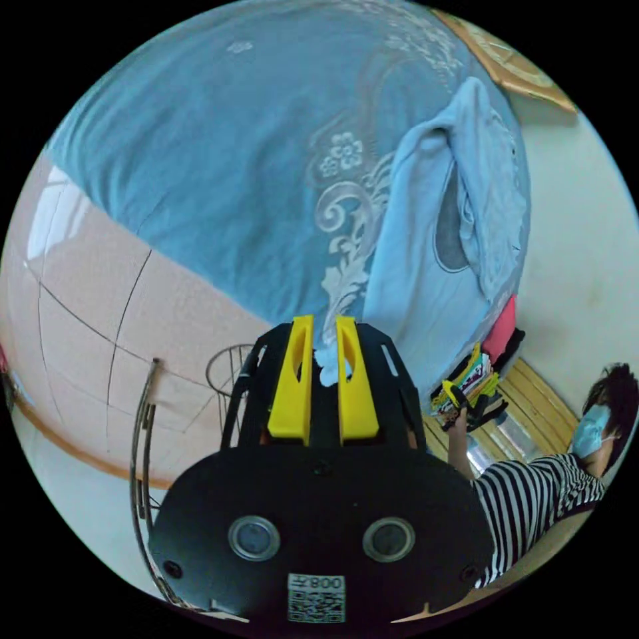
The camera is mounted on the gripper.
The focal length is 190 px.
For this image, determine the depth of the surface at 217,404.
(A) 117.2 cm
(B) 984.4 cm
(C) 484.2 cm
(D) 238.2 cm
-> (A)
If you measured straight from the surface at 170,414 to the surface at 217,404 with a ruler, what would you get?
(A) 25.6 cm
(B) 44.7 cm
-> (B)
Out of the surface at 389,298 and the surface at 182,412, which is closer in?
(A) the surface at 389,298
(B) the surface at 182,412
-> (A)
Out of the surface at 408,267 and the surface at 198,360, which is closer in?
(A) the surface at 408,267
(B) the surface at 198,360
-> (A)
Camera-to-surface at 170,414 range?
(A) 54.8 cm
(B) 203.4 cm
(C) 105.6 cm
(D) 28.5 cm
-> (C)
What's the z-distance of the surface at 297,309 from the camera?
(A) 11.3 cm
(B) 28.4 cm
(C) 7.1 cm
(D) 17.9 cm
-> (B)
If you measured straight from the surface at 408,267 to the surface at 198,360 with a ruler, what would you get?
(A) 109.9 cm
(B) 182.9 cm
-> (A)
